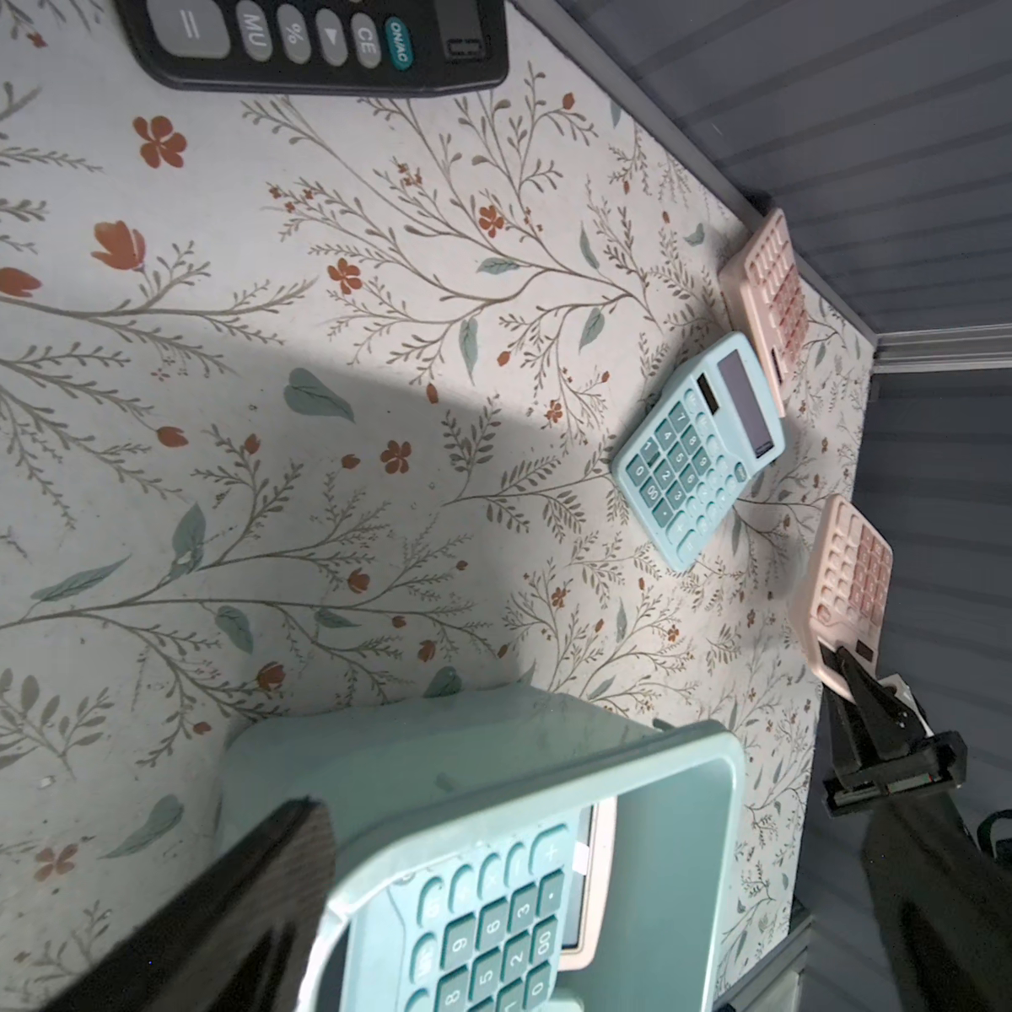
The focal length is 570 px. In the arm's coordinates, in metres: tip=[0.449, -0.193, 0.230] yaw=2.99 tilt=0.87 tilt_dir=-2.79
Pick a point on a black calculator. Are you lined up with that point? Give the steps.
Black calculator: pixel (302, 47)
Going straight down, the gripper lands at: (233, 599)
Error right in the image ≈ 0.025 m
Error up in the image ≈ 0.205 m
Image right, in the arm's axes = (cos(yaw), sin(yaw)) = (cos(2.99), sin(2.99)) = (-0.989, 0.151)
Image up, in the arm's axes = (-sin(yaw), cos(yaw)) = (-0.151, -0.989)
Move = error right × image right + error up × image up = 0.025 × (-0.989, 0.151) + 0.205 × (-0.151, -0.989) = (-0.056, -0.199) m
New position = tip + move = (0.449, -0.193) + (-0.056, -0.199) = (0.393, -0.392) m
Distance to move = √((-0.056)² + (-0.199)²) = 0.207 m
Lined up (within 0.02 m)? 0.207 ≥ 0.02, so no
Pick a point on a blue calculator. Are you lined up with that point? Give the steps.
Blue calculator: pixel (707, 440)
Going straight down, the gripper lands at: (233, 599)
Error right in the image ≈ 0.312 m
Error up in the image ≈ 0.066 m
Image right, in the arm's axes = (cos(yaw), sin(yaw)) = (cos(2.99), sin(2.99)) = (-0.989, 0.151)
Image up, in the arm's axes = (-sin(yaw), cos(yaw)) = (-0.151, -0.989)
Move = error right × image right + error up × image up = 0.312 × (-0.989, 0.151) + 0.066 × (-0.151, -0.989) = (-0.319, -0.018) m
New position = tip + move = (0.449, -0.193) + (-0.319, -0.018) = (0.130, -0.211) m
Distance to move = √((-0.319)² + (-0.018)²) = 0.320 m
Lined up (within 0.02 m)? 0.320 ≥ 0.02, so no
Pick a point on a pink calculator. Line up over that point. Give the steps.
Pink calculator: pixel (837, 609)
Going straight down, the gripper lands at: (233, 599)
Error right in the image ≈ 0.383 m
Error up in the image ≈ -0.057 m
Image right, in the arm's axes = (cos(yaw), sin(yaw)) = (cos(2.99), sin(2.99)) = (-0.989, 0.151)
Image up, in the arm's axes = (-sin(yaw), cos(yaw)) = (-0.151, -0.989)
Move = error right × image right + error up × image up = 0.383 × (-0.989, 0.151) + (-0.057) × (-0.151, -0.989) = (-0.370, 0.114) m
New position = tip + move = (0.449, -0.193) + (-0.370, 0.114) = (0.079, -0.079) m
Distance to move = √((-0.370)² + 0.114²) = 0.387 m
Lined up already (within 0.02 m)? 0.387 ≥ 0.02, so no
